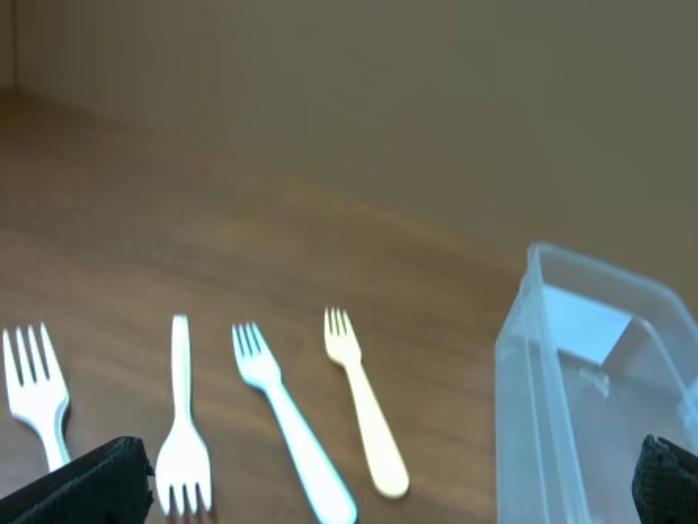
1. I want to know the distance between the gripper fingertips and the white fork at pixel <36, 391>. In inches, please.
10.7
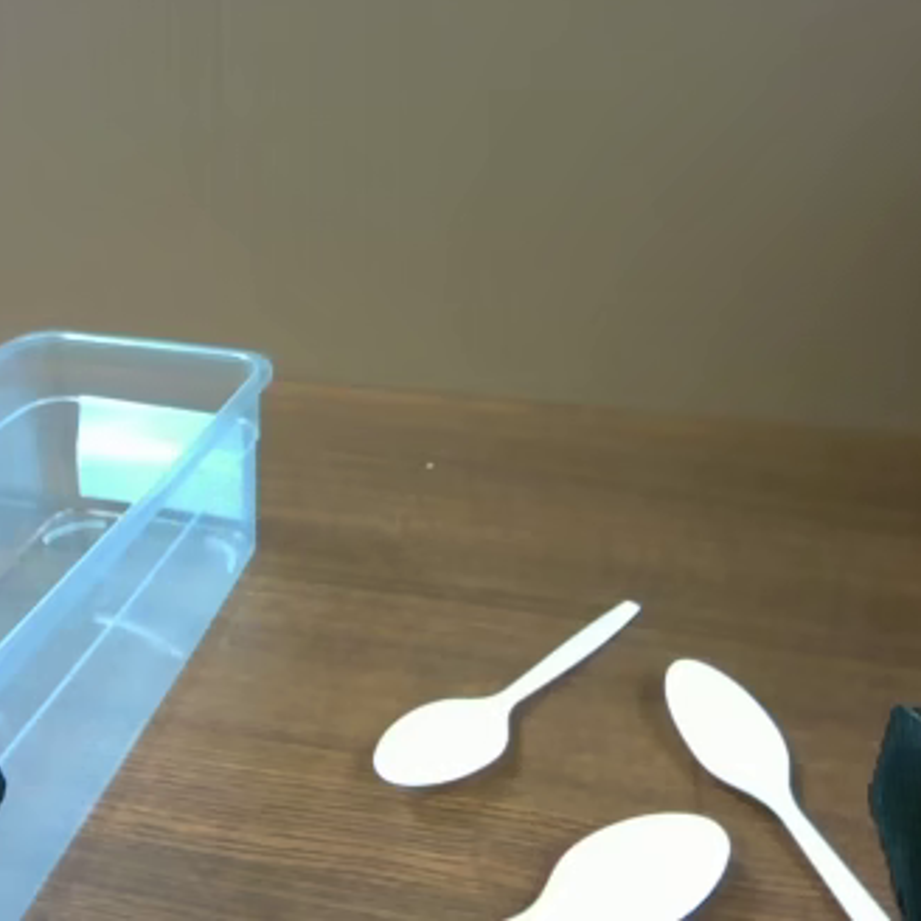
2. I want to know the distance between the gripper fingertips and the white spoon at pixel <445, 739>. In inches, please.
10.2
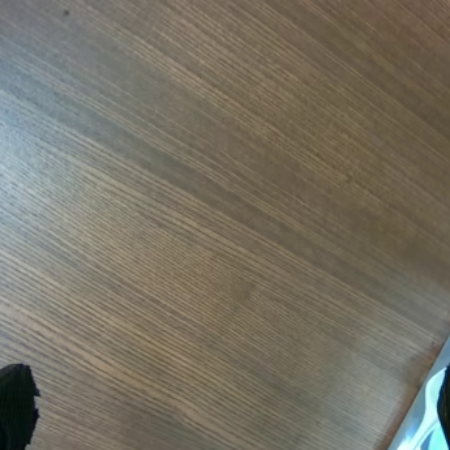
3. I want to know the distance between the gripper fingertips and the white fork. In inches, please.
11.2
